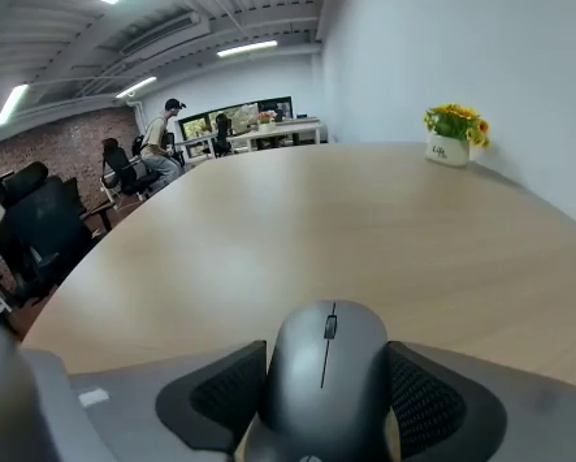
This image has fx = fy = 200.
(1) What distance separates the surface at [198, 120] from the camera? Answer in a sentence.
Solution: Relative to the camera, the surface at [198, 120] sits at a depth of 504.7 cm.
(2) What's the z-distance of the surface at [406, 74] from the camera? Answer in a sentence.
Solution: The surface at [406, 74] appears at a camera distance of 75.6 cm.
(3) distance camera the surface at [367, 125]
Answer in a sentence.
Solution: Relative to the camera, the surface at [367, 125] sits at a depth of 149.1 cm.
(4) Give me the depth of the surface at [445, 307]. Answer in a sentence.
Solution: Along the camera's viewing axis, the surface at [445, 307] is 11.7 cm out.
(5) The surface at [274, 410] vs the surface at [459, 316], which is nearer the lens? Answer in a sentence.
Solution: Of the surface at [459, 316] and the surface at [274, 410], the one nearer the lens is the surface at [274, 410].
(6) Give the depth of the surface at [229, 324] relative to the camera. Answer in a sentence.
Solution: Seen from the camera, the surface at [229, 324] lies at a depth of 15.2 cm.
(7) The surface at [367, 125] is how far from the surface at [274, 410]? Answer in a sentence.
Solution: The distance of the surface at [274, 410] from the surface at [367, 125] is about 185.8 cm.
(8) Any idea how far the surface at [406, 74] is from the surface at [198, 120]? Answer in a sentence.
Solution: The Euclidean distance from the surface at [406, 74] to the surface at [198, 120] measures 573.2 cm.
